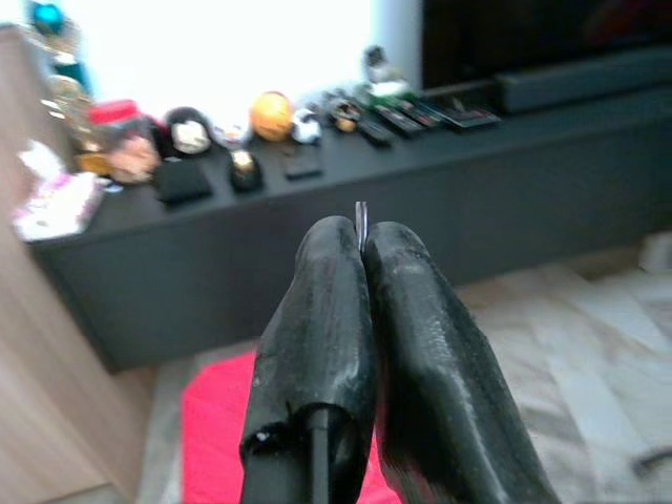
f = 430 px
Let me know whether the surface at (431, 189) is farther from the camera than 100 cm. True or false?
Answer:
false
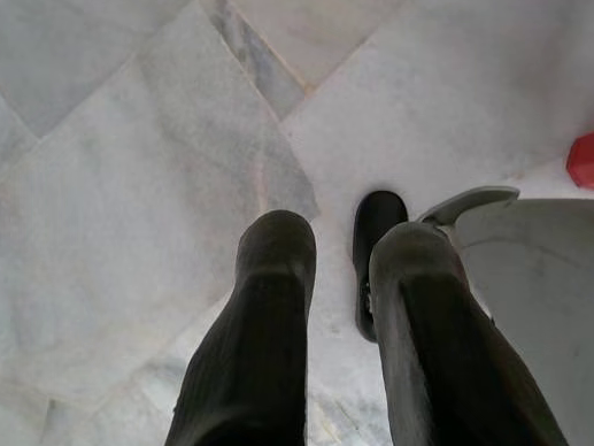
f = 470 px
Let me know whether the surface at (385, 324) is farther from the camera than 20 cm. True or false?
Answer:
false
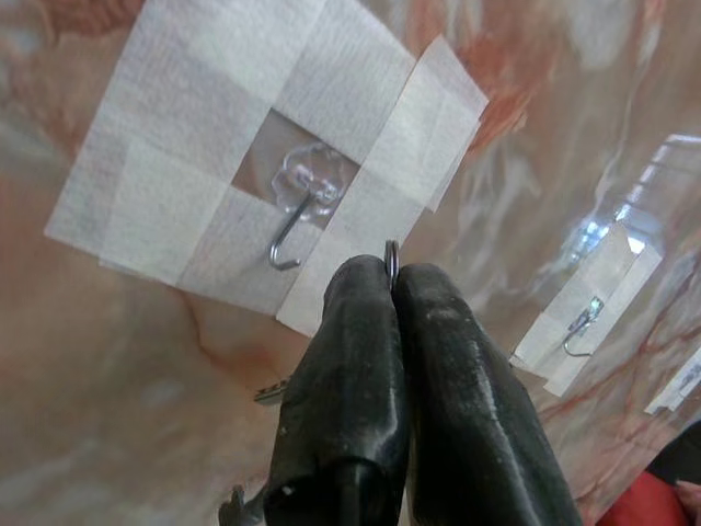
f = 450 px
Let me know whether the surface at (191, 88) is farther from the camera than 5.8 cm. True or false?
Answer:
true
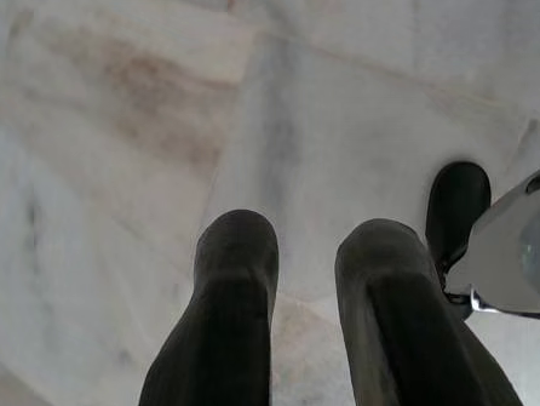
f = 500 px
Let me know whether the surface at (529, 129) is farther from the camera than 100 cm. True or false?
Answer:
false
